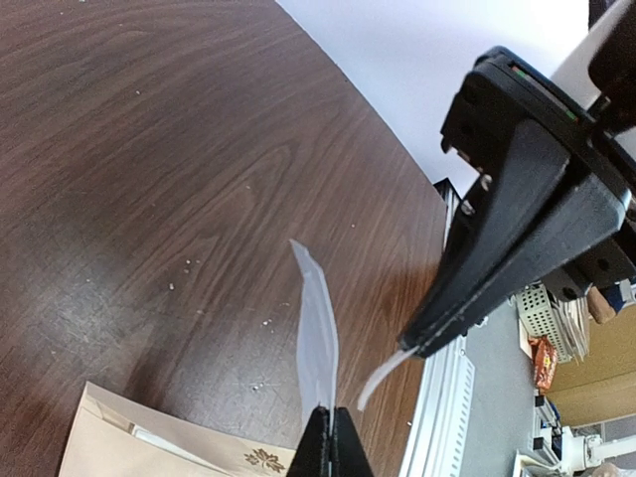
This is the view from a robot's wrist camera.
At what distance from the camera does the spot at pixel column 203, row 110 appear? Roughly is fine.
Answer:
27 cm, roughly.
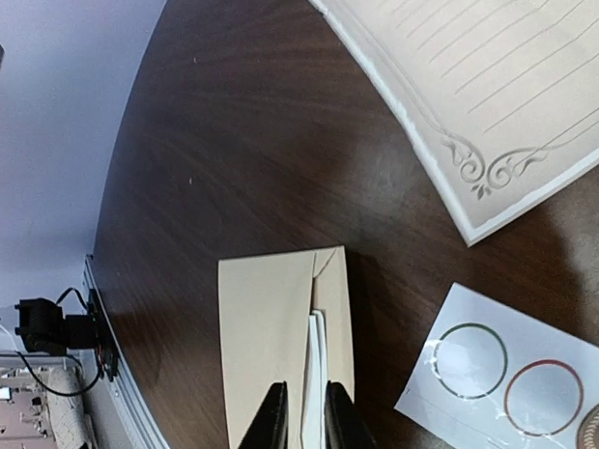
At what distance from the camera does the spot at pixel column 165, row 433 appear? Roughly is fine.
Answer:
30 cm, roughly.
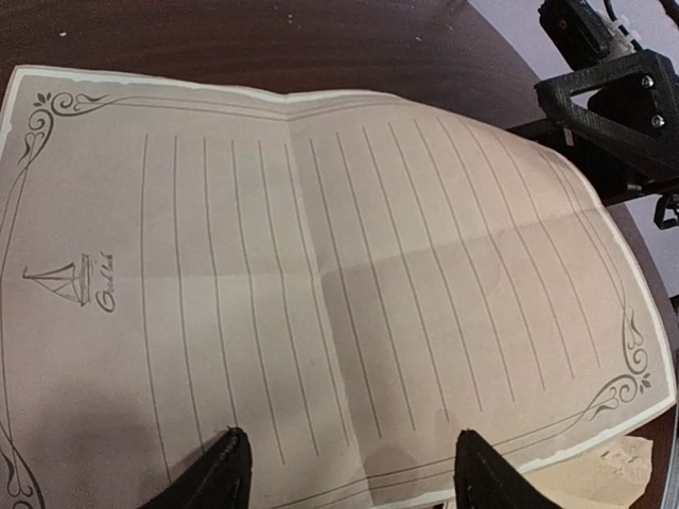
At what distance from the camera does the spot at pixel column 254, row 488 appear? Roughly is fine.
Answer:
9 cm, roughly.
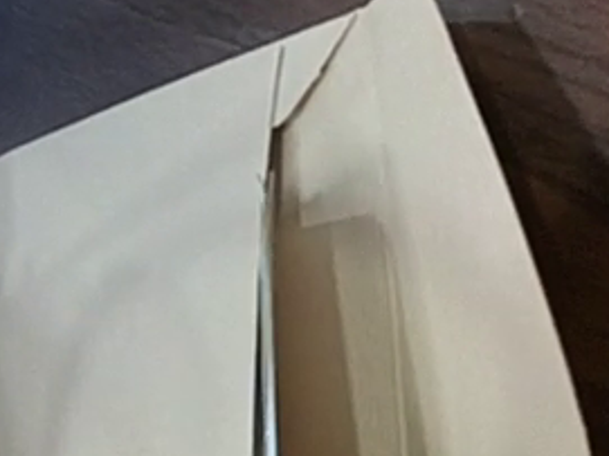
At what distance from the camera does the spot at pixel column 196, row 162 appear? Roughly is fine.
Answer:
13 cm, roughly.
